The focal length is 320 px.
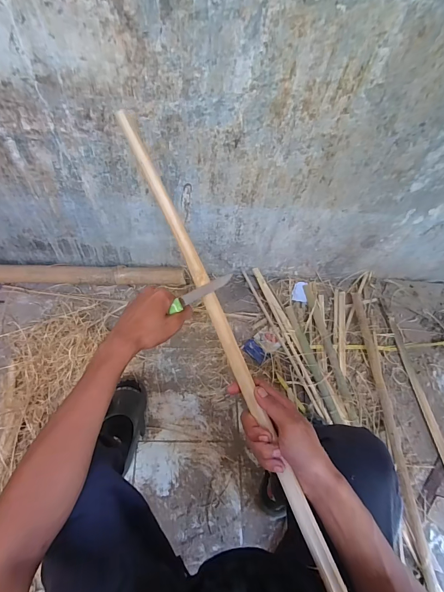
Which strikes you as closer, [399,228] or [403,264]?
[399,228]

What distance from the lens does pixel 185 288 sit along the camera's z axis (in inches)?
47.82

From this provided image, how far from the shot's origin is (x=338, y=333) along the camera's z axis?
115.7cm

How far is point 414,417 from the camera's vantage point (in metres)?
1.05

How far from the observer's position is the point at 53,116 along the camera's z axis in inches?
29.69

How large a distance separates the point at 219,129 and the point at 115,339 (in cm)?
59.0

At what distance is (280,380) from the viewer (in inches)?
41.11

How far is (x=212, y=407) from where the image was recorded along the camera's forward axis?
39.00 inches

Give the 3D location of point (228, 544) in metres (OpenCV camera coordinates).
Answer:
(0.016, 0.672, 0.806)

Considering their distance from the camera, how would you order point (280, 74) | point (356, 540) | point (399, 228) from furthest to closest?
point (399, 228) → point (280, 74) → point (356, 540)

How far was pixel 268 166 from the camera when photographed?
0.88m

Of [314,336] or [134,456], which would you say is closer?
[134,456]

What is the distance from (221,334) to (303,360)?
0.70 metres

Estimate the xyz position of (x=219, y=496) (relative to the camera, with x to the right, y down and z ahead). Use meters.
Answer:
(-0.008, 0.576, 0.869)

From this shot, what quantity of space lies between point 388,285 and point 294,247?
0.46 m

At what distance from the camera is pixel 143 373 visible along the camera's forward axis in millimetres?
1032

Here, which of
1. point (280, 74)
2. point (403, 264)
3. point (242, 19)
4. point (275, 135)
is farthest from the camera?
point (403, 264)

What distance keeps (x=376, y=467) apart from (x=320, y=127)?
0.72m

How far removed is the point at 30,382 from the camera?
89.7 cm

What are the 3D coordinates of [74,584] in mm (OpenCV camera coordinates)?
(-189, 371, 371)

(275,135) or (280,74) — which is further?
(275,135)

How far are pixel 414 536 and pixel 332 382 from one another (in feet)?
1.48

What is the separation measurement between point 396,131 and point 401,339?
695 mm
